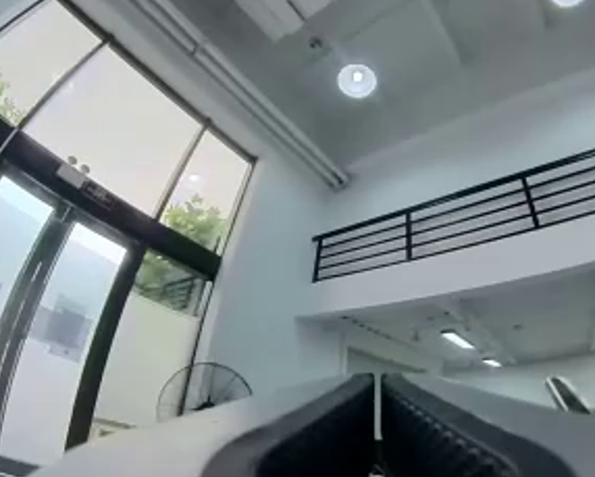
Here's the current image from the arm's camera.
Question: Work out how far point (346, 340) is from the camera's viewpoint. In feet, please. Answer in JSON.
Answer: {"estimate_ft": 16.1}

Question: Nearer to camera: point (371, 155), or point (506, 86)? Answer in JSON.
Answer: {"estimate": "point (506, 86)"}

Question: does the camera sit more than 21ft from point (192, 61)
Answer in JSON.
Answer: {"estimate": false}

Question: At what distance from the camera does point (213, 275) appear? In feet, please. Answer in JSON.
Answer: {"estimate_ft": 12.6}

Question: Does the camera see point (275, 30) at a greater distance than point (385, 119)? Answer in JSON.
Answer: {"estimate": false}

